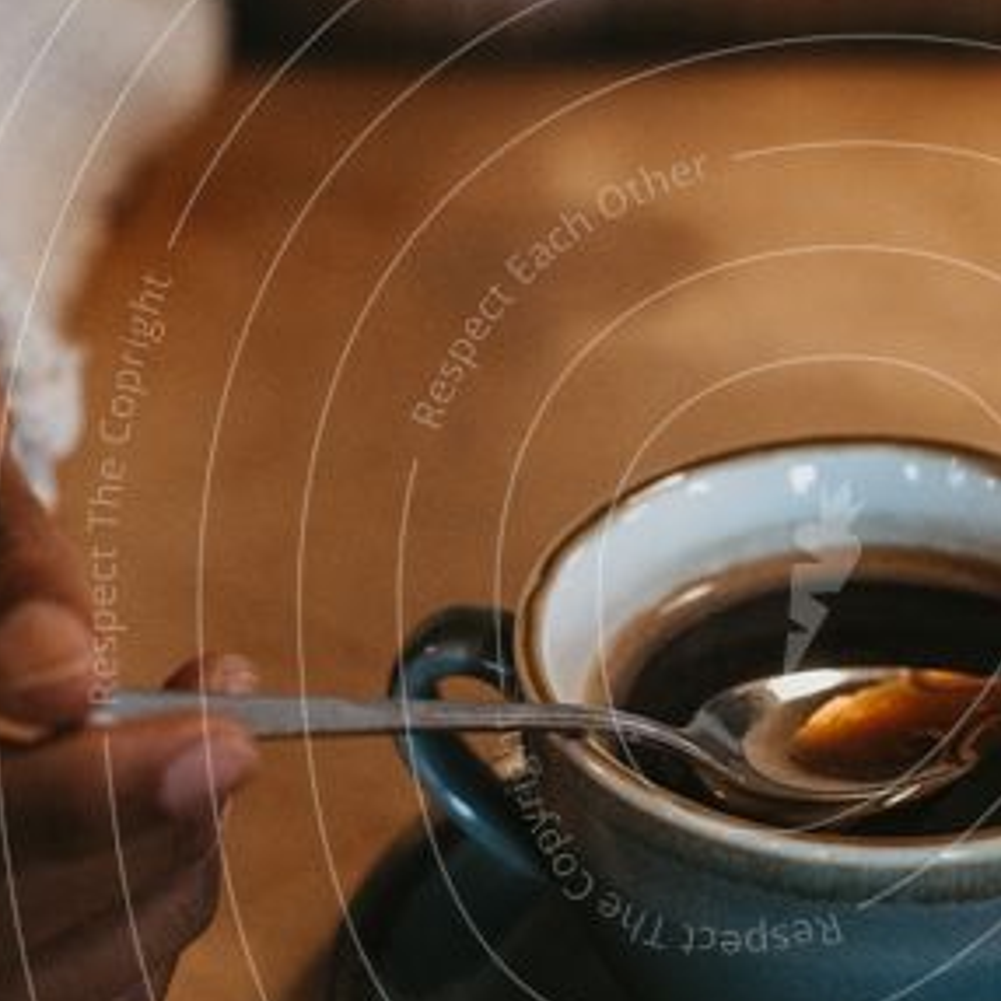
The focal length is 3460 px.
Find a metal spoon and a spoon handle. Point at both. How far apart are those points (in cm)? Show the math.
Metal spoon: pixel (722, 740), depth ≈ 49.1 cm
Spoon handle: pixel (369, 715), depth ≈ 46.1 cm
Offset in the image plane ≈ 4.6 cm
Depth offset = 49.1 - 46.1 = 3.0 cm
Total distance = √(offset in the image plane² + depth offset²) = √(4.6² + 3.0²) = 5.5 cm
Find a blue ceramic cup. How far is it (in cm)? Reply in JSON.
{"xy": [827, 911], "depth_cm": 44.6}
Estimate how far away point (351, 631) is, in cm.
57.9
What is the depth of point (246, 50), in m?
0.64
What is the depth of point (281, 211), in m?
0.64
